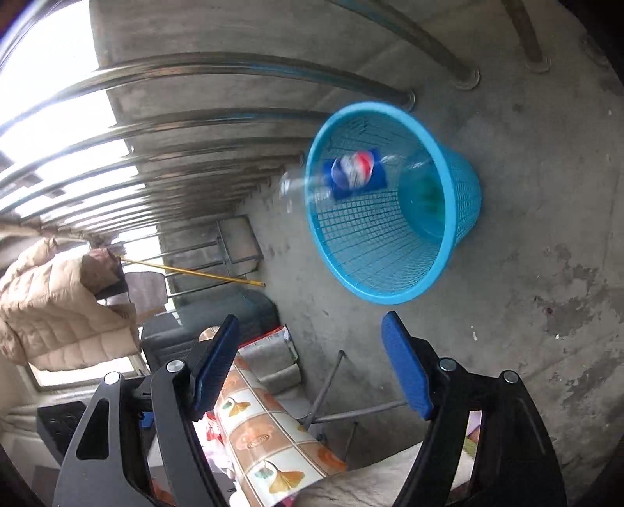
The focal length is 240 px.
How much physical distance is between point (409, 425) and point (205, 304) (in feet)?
3.97

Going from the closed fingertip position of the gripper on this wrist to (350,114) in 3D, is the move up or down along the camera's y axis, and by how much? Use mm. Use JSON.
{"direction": "up", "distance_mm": 204}

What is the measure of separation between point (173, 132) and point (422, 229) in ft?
2.31

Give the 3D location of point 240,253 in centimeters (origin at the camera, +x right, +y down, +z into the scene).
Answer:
(-37.7, -1.6, 127.0)

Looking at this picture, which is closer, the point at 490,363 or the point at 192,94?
the point at 490,363

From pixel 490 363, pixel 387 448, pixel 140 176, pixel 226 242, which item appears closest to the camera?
pixel 490 363

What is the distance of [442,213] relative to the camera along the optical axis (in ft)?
1.20

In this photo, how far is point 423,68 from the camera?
304 millimetres

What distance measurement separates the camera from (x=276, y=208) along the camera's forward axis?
100.1 centimetres

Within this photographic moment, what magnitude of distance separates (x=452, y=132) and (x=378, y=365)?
63.3 cm

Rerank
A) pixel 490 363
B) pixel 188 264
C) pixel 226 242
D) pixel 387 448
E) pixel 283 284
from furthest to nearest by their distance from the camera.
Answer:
pixel 188 264
pixel 226 242
pixel 283 284
pixel 387 448
pixel 490 363

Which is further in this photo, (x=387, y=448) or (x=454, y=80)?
(x=387, y=448)

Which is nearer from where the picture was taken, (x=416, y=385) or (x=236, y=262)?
(x=416, y=385)

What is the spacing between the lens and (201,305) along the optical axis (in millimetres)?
1304

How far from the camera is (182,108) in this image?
0.45 metres

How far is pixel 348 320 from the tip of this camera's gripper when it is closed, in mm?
635

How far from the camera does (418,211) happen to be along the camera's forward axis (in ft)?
1.34

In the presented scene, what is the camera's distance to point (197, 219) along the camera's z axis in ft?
5.23

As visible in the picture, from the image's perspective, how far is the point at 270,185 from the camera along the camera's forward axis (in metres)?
1.01

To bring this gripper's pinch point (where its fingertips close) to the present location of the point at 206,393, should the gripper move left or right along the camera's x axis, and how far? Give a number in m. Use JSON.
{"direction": "left", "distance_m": 0.039}

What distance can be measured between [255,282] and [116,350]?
879mm

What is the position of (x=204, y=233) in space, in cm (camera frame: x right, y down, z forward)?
(-77.3, -17.3, 164.0)

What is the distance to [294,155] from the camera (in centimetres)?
73.7

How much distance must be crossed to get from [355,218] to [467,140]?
242 millimetres

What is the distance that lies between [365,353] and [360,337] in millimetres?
57

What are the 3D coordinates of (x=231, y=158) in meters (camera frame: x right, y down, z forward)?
(-0.237, -0.294, 0.653)

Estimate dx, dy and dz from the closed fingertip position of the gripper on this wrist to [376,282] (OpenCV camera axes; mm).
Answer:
(88, -2, 183)
